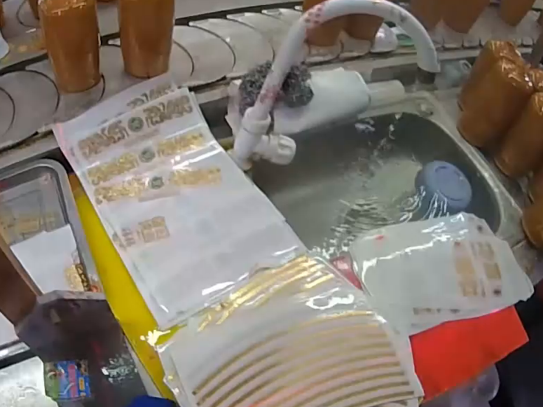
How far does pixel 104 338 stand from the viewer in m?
0.440

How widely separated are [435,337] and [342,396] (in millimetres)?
154

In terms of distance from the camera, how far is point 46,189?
1.723ft

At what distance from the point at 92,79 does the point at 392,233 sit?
0.522 m

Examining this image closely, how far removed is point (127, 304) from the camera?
46.5cm

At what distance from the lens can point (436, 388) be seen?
46.7 cm

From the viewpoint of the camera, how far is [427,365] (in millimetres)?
479

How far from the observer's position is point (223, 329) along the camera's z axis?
1.493 ft

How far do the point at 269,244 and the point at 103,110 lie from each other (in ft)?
0.967

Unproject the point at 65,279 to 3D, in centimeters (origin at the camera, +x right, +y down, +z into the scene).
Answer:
(-24.7, 8.7, 46.9)

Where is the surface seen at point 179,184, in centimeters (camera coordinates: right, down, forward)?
(-12.1, -2.6, 56.2)

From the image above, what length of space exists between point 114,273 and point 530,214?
66.9 cm

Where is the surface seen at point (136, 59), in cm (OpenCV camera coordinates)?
(-20.7, -23.2, 63.1)

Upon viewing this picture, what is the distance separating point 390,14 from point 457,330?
1.309 feet

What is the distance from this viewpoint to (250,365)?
17.20 inches

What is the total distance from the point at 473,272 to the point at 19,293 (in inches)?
22.34

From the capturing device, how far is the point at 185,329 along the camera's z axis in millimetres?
453

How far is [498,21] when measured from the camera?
111.9 centimetres
